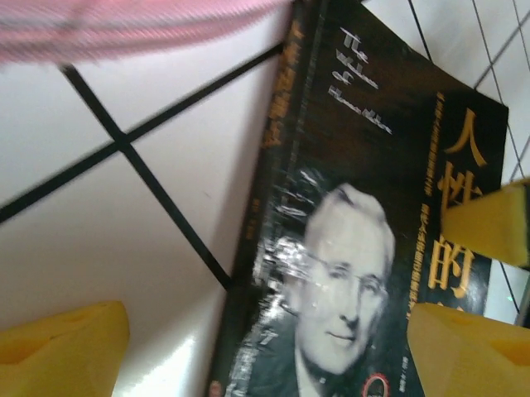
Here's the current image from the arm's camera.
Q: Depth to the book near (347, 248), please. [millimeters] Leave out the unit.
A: 138
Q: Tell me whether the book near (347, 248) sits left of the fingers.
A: no
